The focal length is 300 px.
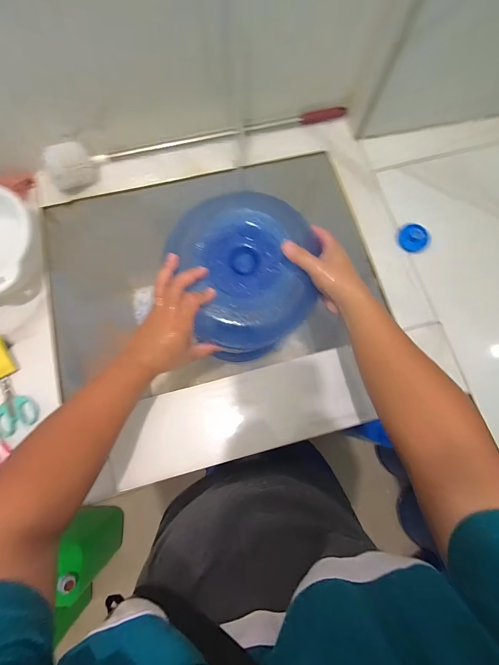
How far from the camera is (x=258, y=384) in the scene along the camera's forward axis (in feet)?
1.699

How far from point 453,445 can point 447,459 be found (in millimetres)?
14

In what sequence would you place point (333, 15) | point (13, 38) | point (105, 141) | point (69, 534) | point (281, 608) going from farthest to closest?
point (69, 534) → point (105, 141) → point (333, 15) → point (13, 38) → point (281, 608)

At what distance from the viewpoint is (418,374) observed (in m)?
0.350

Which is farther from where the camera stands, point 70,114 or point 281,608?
point 70,114

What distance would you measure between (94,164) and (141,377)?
0.451m

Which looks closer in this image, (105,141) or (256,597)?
(256,597)

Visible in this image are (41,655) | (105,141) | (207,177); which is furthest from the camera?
(207,177)

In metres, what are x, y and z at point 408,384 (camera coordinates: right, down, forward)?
(0.180, 0.060, 0.350)

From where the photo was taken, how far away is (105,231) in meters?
0.588

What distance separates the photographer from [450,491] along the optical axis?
0.285 meters

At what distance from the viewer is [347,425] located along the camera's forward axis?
0.495 metres

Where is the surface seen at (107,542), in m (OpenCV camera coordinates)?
(-0.522, 0.770, 1.084)

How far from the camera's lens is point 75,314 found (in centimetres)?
53.9

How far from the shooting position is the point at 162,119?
22.54 inches

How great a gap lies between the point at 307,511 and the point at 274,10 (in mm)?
744

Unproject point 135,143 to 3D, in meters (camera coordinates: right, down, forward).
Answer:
(-0.224, -0.369, 0.581)

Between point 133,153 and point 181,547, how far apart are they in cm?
66.4

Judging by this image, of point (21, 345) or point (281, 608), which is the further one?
point (21, 345)

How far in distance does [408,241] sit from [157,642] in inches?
25.19

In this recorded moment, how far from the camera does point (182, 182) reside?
632mm

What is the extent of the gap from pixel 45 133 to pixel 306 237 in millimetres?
483

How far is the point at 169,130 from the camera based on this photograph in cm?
58.5
